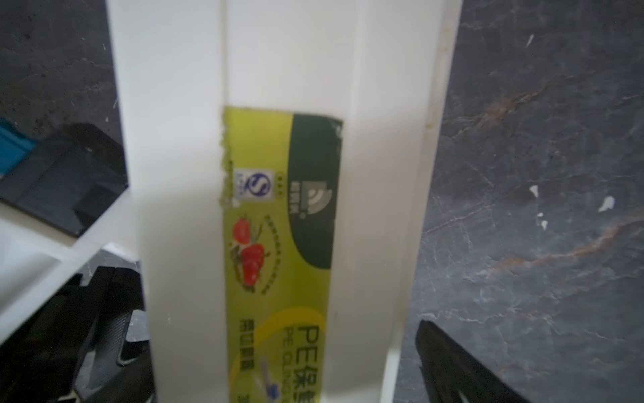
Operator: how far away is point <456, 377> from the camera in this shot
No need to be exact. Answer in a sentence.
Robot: Point <456, 377> appears at a camera distance of 0.07 m.
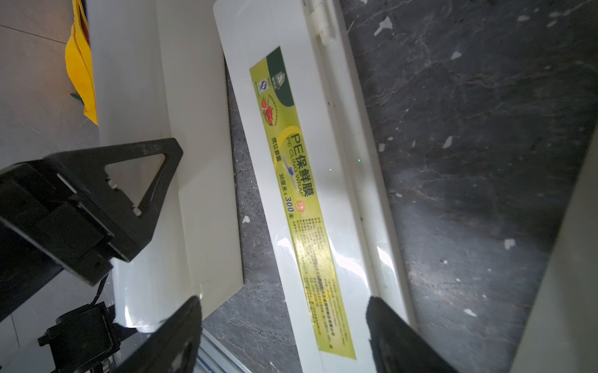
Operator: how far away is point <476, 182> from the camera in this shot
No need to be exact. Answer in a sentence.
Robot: Point <476, 182> appears at a camera distance of 0.12 m.
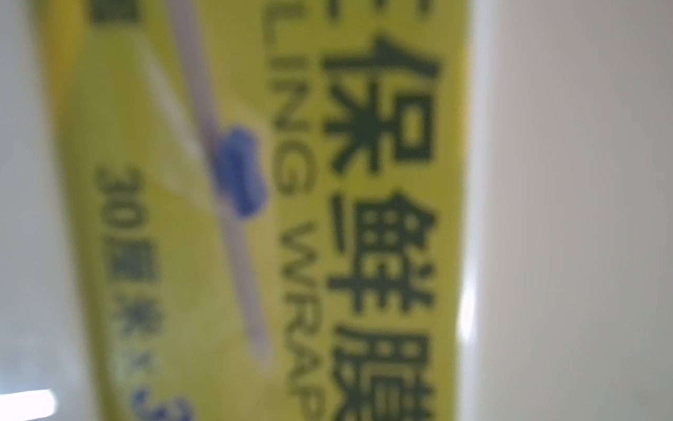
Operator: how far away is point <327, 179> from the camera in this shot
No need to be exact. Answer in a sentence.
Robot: Point <327, 179> appears at a camera distance of 0.05 m.
